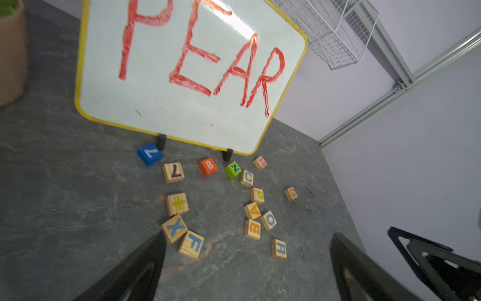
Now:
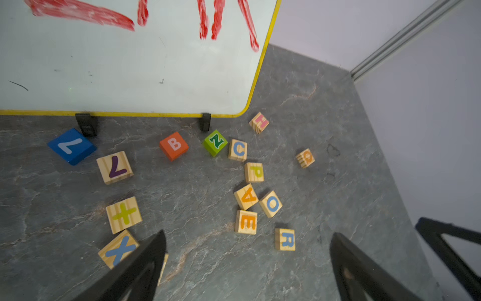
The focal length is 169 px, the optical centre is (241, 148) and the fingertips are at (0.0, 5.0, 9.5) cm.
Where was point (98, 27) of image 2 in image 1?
[193, 92]
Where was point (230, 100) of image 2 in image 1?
[246, 143]
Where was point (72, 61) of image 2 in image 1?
[172, 105]
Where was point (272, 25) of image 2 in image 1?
[278, 105]
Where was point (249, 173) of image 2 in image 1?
[255, 195]
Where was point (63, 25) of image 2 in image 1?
[178, 88]
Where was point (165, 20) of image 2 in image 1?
[226, 94]
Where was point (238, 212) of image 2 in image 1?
[248, 220]
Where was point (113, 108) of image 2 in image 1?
[179, 135]
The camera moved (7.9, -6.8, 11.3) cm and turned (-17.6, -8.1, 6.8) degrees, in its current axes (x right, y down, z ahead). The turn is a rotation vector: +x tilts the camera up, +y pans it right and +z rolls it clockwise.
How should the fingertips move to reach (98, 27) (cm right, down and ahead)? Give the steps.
In image 1: (193, 92)
Lens distortion: small
Without the rotation = (193, 92) rotated by (17.6, 8.1, -6.8) degrees = (202, 35)
Disparity in x = 202 − 98 = 104 px
Pixels from centre = 202 − 241 = -39 px
Depth = (focal length × move right − pixels from centre × move ahead) ÷ disparity = (169 × 7.9 − (-39) × 11.3) ÷ 104 = (1335.1 − (-440.7)) ÷ 104 = 1775.8 ÷ 104 = 17.1 cm
Right of the camera ≈ -14.6 cm
Down from the camera ≈ -11.5 cm
Offset = (right, down, depth) − fingertips = (-14.6, -11.5, 17.1) − (0.0, 5.0, 9.5) = (-14.6, -16.5, 7.6) cm
If I closed now, would that point be between the fingertips? no
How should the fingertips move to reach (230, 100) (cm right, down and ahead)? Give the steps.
In image 1: (246, 143)
Lens distortion: small
Without the rotation = (246, 143) rotated by (17.6, 8.1, -6.8) degrees = (267, 86)
Disparity in x = 267 − 230 = 37 px
Pixels from centre = 267 − 241 = 26 px
Depth = (focal length × move right − pixels from centre × move ahead) ÷ disparity = (169 × 7.9 − 26 × 11.3) ÷ 37 = (1335.1 − 293.8) ÷ 37 = 1041.3 ÷ 37 = 28.1 cm
Right of the camera ≈ -1.9 cm
Down from the camera ≈ -7.5 cm
Offset = (right, down, depth) − fingertips = (-1.9, -7.5, 28.1) − (0.0, 5.0, 9.5) = (-1.9, -12.5, 18.6) cm
If I closed now, would that point be between the fingertips? no
